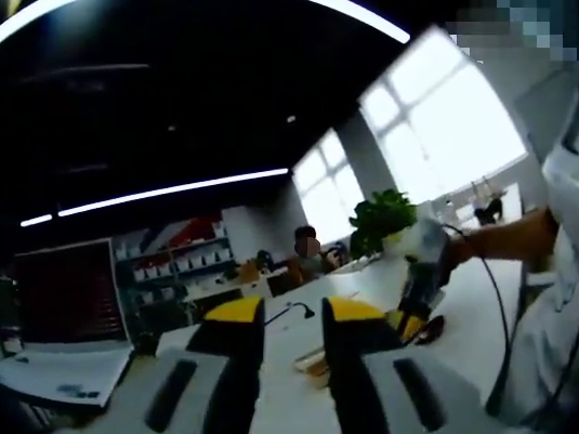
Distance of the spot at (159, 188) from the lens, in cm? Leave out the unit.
330.5
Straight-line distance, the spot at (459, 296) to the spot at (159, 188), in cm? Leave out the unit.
392.7
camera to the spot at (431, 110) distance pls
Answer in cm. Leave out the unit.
210.4
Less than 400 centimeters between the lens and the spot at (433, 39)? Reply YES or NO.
YES
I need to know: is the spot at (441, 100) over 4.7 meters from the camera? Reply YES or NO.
NO
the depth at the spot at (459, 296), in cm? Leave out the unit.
36.0
